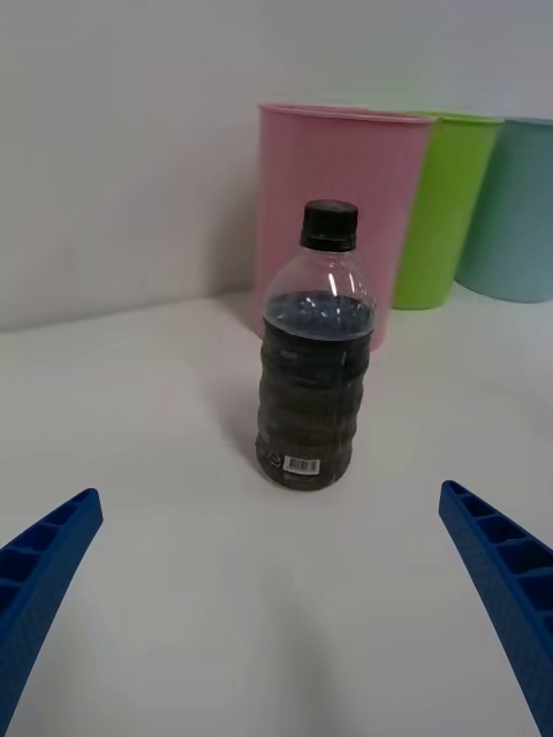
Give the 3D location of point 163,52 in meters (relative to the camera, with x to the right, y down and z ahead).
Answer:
(-0.108, -0.309, 0.434)

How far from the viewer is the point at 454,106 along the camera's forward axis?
62.9 cm

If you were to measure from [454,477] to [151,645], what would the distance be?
0.234 meters

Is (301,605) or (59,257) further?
(59,257)

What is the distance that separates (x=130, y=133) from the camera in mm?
455

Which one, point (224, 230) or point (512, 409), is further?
point (224, 230)

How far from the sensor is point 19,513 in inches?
11.45

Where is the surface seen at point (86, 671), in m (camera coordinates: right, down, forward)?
(-0.091, 0.146, 0.217)

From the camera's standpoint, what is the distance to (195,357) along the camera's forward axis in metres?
0.465

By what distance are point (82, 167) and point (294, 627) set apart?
448mm

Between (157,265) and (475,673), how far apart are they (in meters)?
0.479

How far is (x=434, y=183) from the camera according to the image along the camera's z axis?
1.656 ft

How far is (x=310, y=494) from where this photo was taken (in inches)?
12.53

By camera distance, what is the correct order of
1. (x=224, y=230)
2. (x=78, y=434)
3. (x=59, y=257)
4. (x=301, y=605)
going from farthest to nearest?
(x=224, y=230)
(x=59, y=257)
(x=78, y=434)
(x=301, y=605)

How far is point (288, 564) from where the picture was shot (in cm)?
27.1

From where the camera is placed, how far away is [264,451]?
323mm

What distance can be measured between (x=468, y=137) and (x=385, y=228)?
7.11 inches

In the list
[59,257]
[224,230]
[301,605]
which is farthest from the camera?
[224,230]

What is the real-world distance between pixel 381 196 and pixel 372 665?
341 millimetres

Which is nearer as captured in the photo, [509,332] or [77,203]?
[77,203]

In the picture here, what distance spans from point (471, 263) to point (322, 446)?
0.478 m

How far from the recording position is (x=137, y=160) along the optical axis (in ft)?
1.541

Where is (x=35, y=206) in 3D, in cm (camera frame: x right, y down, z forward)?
(-23.9, -16.4, 44.7)
